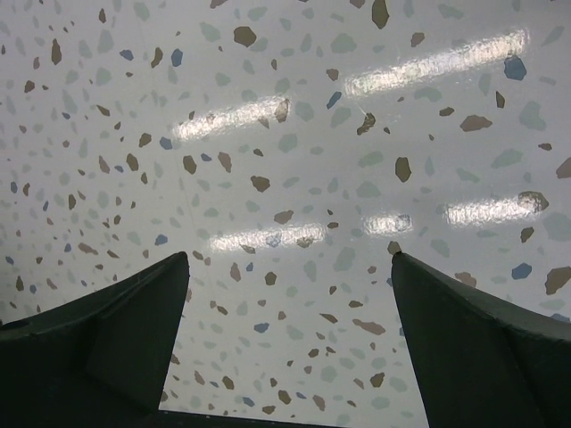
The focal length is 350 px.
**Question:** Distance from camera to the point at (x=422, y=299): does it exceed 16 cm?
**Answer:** No.

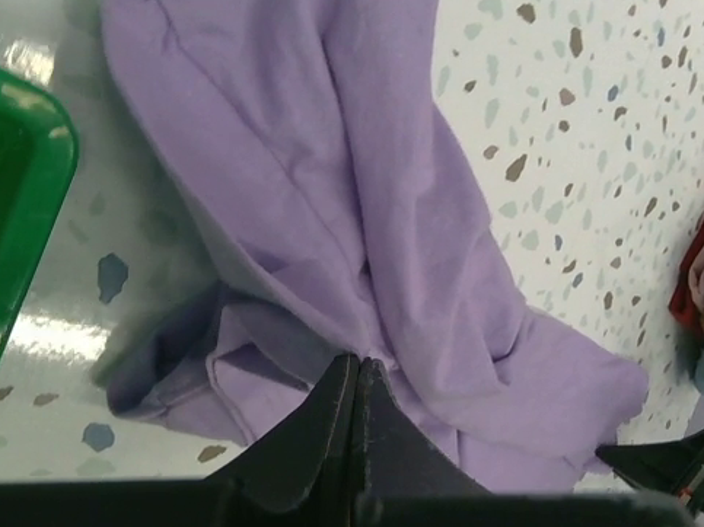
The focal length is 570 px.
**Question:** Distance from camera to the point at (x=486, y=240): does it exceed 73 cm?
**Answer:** No.

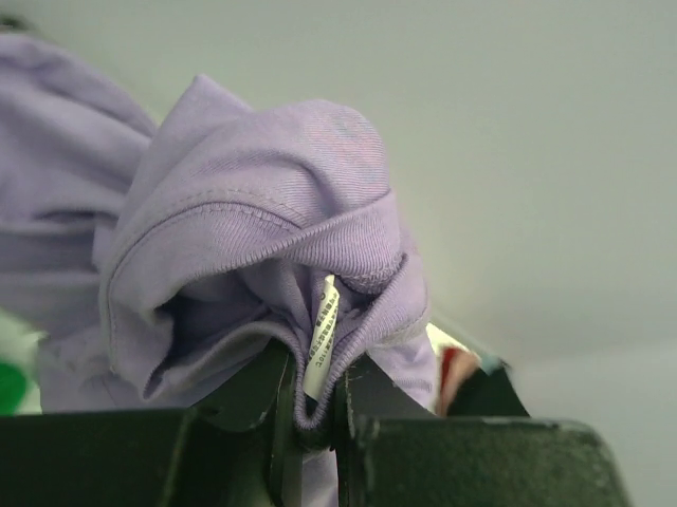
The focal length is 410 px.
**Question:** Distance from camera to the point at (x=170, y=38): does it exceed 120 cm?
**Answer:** No.

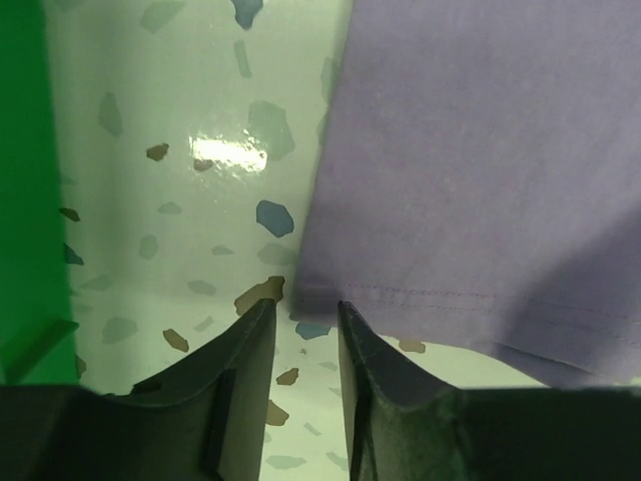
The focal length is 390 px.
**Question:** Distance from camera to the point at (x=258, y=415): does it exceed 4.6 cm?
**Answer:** Yes.

